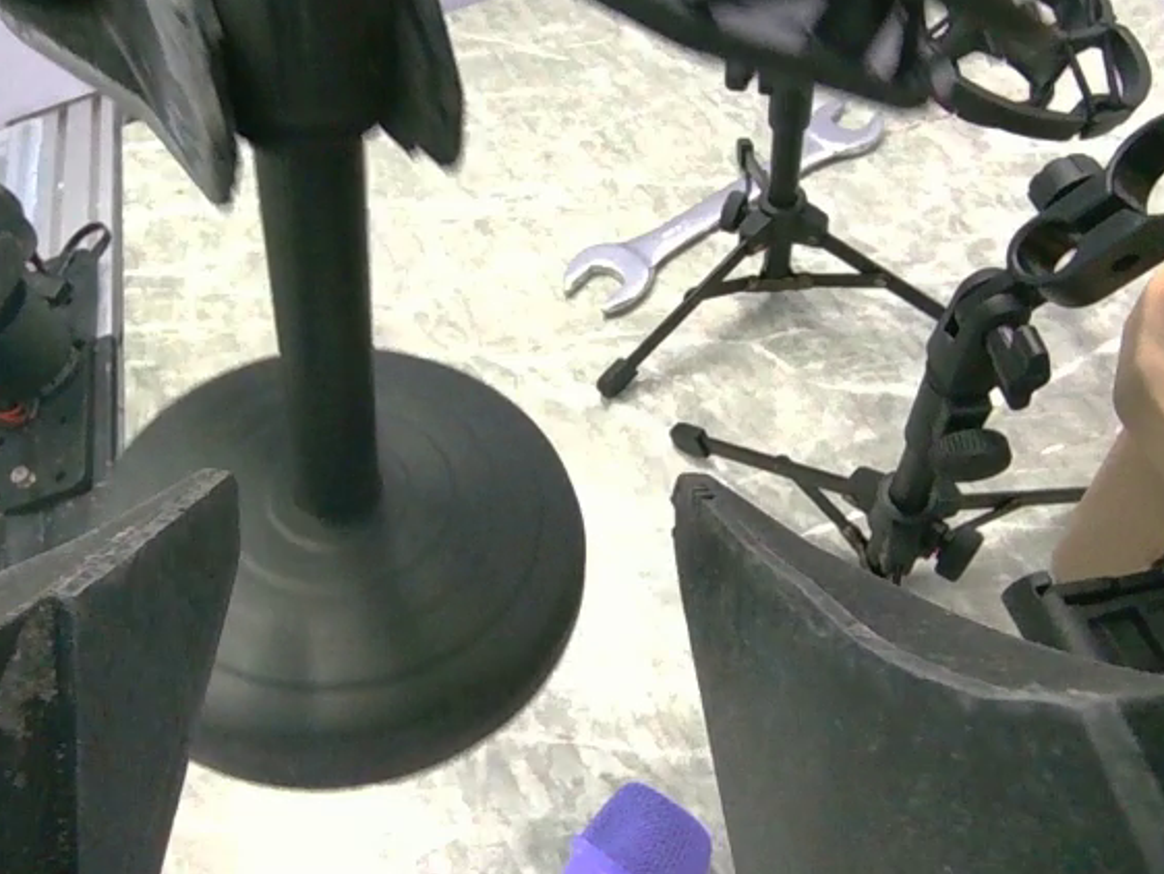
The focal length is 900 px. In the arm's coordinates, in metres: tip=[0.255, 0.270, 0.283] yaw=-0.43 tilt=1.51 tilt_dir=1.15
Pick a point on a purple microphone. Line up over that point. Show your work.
Purple microphone: pixel (638, 843)
Going straight down, the gripper lands at: (496, 593)
Gap right in the image ≈ 0.017 m
Gap up in the image ≈ -0.016 m
Image right, in the arm's axes = (cos(yaw), sin(yaw)) = (cos(-0.43), sin(-0.43)) = (0.909, -0.417)
Image up, in the arm's axes = (-sin(yaw), cos(yaw)) = (0.417, 0.909)
Move = gap right · image right + gap up · image up = 0.017 · (0.909, -0.417) + (-0.016) · (0.417, 0.909) = (0.009, -0.022) m
New position = tip + move = (0.255, 0.270) + (0.009, -0.022) = (0.264, 0.248) m
Distance to move = √(0.009² + (-0.022)²) = 0.024 m
Lined up to begin with (within 0.02 m)? 0.024 ≥ 0.02, so no
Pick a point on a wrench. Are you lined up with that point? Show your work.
Wrench: pixel (649, 251)
Going straight down, the gripper lands at: (496, 593)
Gap right in the image ≈ 0.052 m
Gap up in the image ≈ 0.303 m
Image right, in the arm's axes = (cos(yaw), sin(yaw)) = (cos(-0.43), sin(-0.43)) = (0.909, -0.417)
Image up, in the arm's axes = (-sin(yaw), cos(yaw)) = (0.417, 0.909)
Move = gap right · image right + gap up · image up = 0.052 · (0.909, -0.417) + 0.303 · (0.417, 0.909) = (0.174, 0.254) m
New position = tip + move = (0.255, 0.270) + (0.174, 0.254) = (0.429, 0.524) m
Distance to move = √(0.174² + 0.254²) = 0.308 m
Lined up (within 0.02 m)? 0.308 ≥ 0.02, so no
